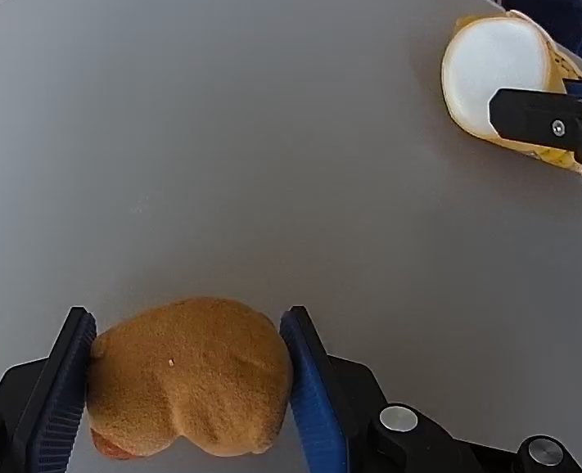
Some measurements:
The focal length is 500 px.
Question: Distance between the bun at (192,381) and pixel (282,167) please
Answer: 102 millimetres

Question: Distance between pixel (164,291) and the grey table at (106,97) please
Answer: 87 millimetres

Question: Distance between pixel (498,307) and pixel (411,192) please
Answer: 53 millimetres

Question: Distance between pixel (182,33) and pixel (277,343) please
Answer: 166 millimetres

